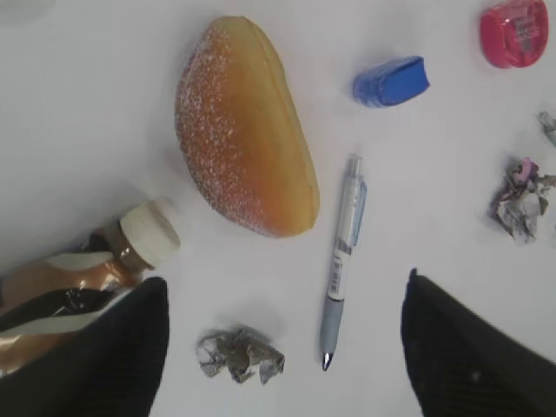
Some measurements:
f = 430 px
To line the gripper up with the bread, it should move 1.9 cm to the left and 2.6 cm up.
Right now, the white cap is 12.1 cm from the gripper tips.
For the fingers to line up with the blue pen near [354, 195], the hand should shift 4.5 cm to the right.
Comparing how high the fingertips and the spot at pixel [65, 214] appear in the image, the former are lower.
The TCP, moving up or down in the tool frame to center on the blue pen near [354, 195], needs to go 2.5 cm down.
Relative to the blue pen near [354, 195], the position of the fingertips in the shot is lower.
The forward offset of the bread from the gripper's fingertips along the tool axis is 9.0 cm.
